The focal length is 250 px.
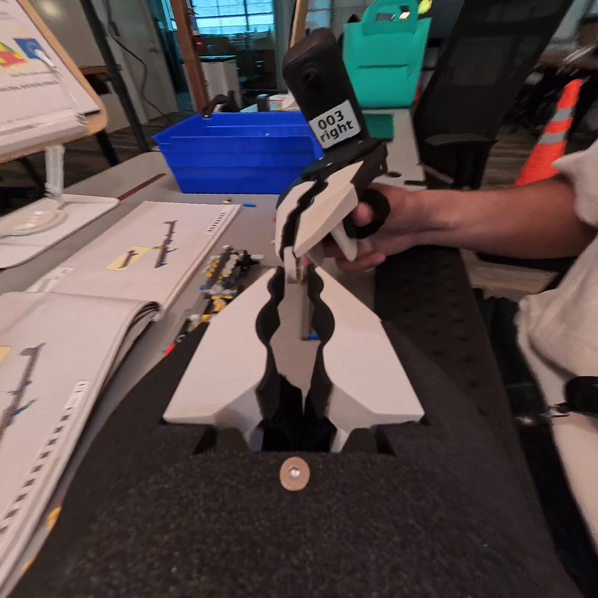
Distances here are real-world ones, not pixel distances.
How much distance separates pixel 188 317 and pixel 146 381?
0.678ft

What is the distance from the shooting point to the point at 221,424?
0.207 ft

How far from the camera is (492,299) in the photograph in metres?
0.38

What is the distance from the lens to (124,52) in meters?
3.84

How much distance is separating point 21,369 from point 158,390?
10.46 inches

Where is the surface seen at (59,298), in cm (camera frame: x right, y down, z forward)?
(-26.8, 0.0, 28.0)

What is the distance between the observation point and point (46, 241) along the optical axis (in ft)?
1.29

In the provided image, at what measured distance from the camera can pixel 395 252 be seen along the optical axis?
0.945ft

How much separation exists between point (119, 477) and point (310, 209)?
0.488 feet

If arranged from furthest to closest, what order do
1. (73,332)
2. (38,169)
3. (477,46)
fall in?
(38,169) > (477,46) > (73,332)

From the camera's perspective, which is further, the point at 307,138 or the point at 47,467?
the point at 307,138

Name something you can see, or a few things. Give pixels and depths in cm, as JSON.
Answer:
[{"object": "grey table", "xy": [97, 181], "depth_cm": 57.9}, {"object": "orange traffic cone", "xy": [553, 129], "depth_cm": 146.3}, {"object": "wooden post", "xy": [189, 55], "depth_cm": 330.2}]

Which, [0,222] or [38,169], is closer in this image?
[0,222]

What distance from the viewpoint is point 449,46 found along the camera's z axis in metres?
1.02

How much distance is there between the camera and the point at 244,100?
4.85 metres

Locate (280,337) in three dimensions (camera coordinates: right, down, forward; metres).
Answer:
(-0.019, 0.039, 0.251)

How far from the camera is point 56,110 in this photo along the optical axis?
14.46 inches

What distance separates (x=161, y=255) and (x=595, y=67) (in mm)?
4201
